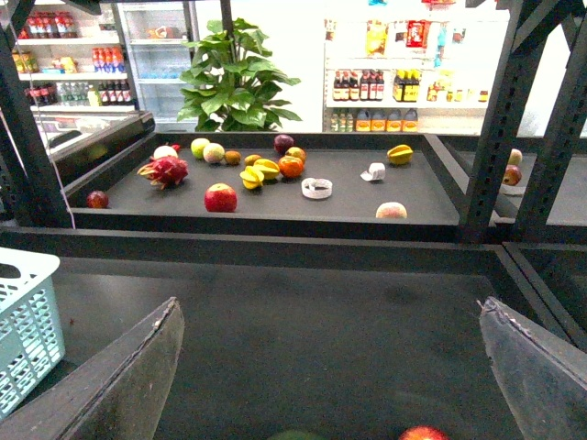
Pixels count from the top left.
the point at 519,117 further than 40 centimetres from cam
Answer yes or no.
yes
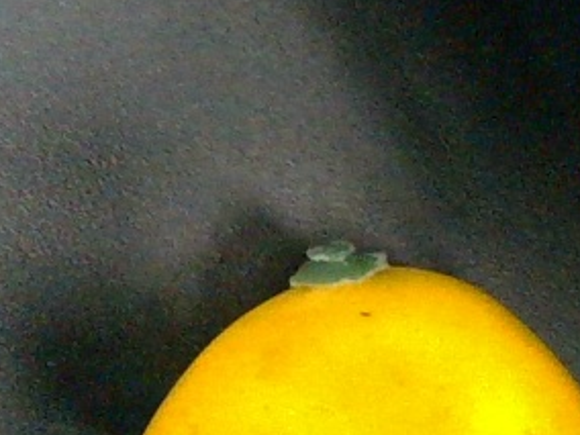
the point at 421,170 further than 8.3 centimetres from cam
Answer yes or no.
yes
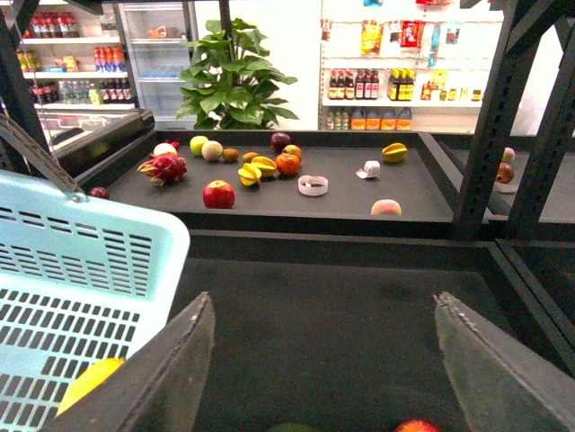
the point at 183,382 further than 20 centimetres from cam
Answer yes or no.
no
